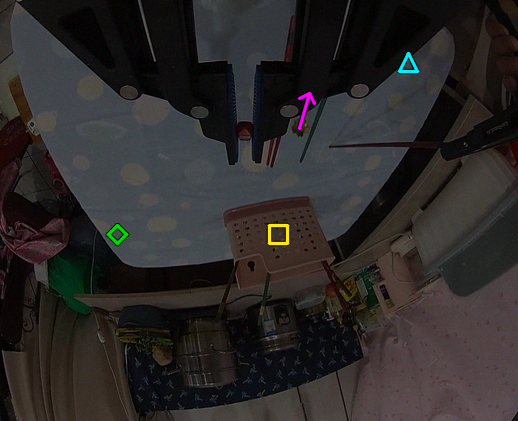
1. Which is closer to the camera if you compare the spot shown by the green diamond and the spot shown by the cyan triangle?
Looks like the spot shown by the cyan triangle.
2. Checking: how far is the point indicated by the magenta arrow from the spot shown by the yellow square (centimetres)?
Straight line: 37.2 centimetres.
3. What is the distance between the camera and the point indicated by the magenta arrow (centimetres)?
The depth is 6.5 centimetres.
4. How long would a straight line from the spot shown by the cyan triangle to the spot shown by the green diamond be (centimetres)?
Somewhere around 64.5 centimetres.
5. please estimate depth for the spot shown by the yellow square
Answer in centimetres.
The spot shown by the yellow square sits about 42.8 centimetres away.
